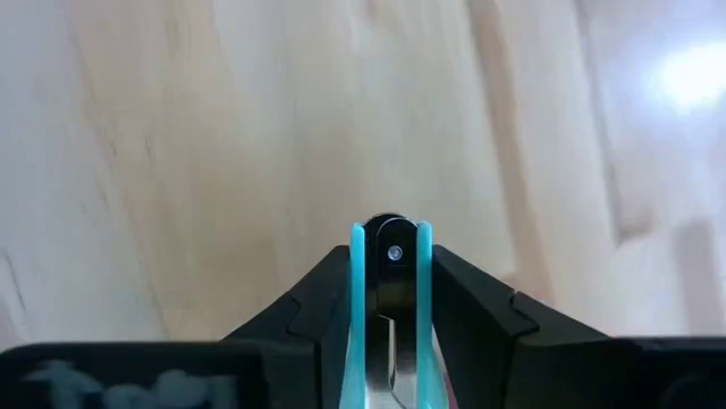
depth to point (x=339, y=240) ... 5.3 inches
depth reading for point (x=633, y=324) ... 5.9 inches
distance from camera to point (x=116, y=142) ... 4.8 inches
